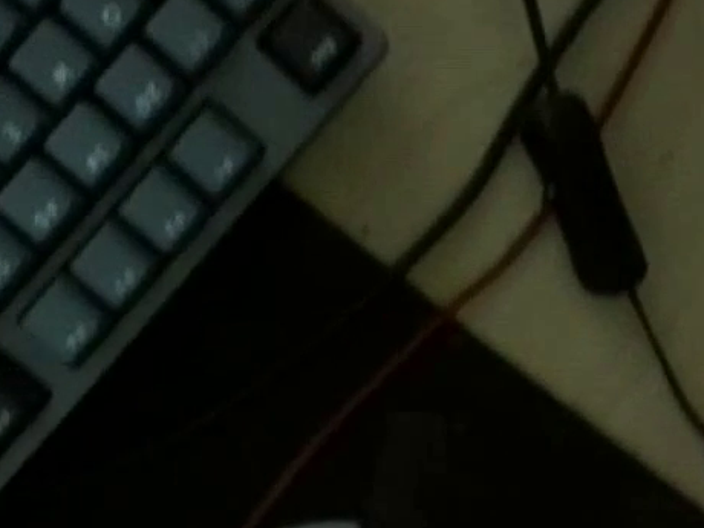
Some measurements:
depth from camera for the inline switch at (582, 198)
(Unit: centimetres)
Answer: 31.4 centimetres.
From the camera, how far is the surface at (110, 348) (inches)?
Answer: 12.2 inches.
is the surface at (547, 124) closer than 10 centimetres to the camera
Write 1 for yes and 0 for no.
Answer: 0
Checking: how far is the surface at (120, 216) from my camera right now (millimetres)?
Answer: 302 millimetres.
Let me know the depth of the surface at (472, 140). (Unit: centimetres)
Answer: 33.1 centimetres.
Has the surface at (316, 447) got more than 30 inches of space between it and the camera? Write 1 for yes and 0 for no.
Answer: 0
